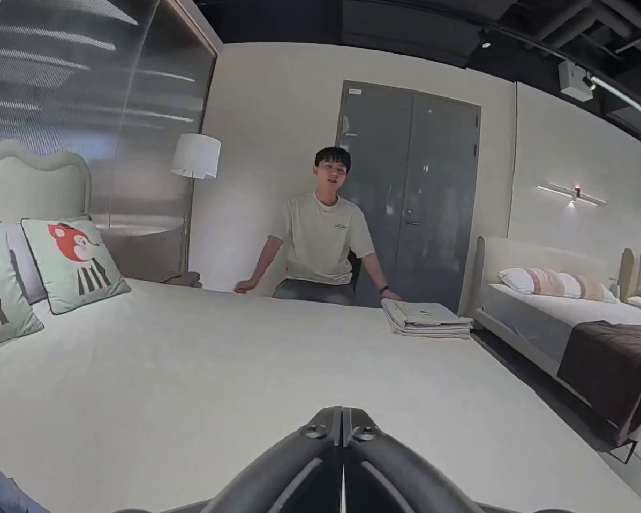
**Question:** The surface at (167, 198) nearer to the lens than the surface at (119, 318)?
**Answer:** nope

**Question:** Length of the straight line joining the surface at (119, 318) and the surface at (167, 198) (feet)?
**Answer:** 6.0 feet

**Question:** Range to the surface at (349, 247) (feet)?
**Answer:** 5.1 feet

